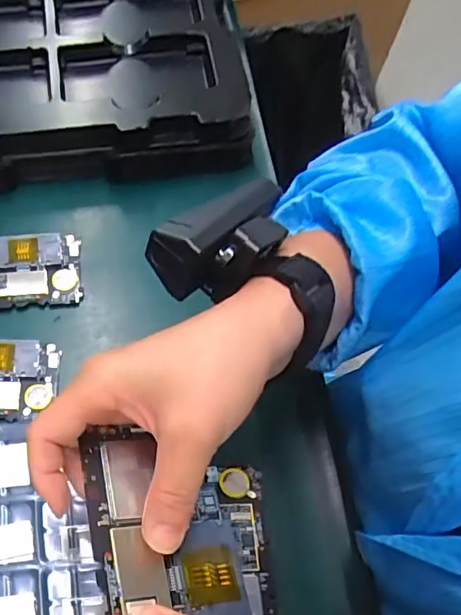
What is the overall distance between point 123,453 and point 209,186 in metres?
0.308

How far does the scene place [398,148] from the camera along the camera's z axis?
33.0cm

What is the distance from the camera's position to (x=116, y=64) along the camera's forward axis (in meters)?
0.512

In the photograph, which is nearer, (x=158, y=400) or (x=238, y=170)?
(x=158, y=400)

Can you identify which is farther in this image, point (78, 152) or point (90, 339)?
point (78, 152)

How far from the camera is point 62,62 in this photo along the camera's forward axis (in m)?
0.493

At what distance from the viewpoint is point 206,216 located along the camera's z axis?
256 millimetres

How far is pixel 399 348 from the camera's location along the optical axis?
0.283 m

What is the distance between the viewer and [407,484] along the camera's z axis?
0.251m

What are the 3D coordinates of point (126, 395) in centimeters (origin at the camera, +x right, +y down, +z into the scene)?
(-4.5, 3.7, 20.5)

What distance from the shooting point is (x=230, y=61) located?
50.5 centimetres

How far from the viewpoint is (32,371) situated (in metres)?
0.344

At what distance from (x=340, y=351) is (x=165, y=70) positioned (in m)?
0.350

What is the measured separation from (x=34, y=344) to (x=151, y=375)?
18.8 centimetres

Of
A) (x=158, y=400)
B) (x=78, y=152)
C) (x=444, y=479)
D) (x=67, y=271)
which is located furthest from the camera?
(x=78, y=152)

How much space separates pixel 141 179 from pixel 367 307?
0.871 ft

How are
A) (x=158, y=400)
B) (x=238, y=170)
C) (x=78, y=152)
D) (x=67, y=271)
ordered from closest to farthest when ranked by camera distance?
(x=158, y=400)
(x=67, y=271)
(x=78, y=152)
(x=238, y=170)

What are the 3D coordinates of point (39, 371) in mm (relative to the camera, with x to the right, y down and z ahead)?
(-142, 45, 347)

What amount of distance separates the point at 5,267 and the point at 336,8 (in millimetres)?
1001

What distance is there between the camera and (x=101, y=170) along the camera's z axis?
459mm

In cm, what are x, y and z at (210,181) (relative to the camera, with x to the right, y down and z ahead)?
(-2.7, -10.1, 48.4)

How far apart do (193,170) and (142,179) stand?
43 millimetres
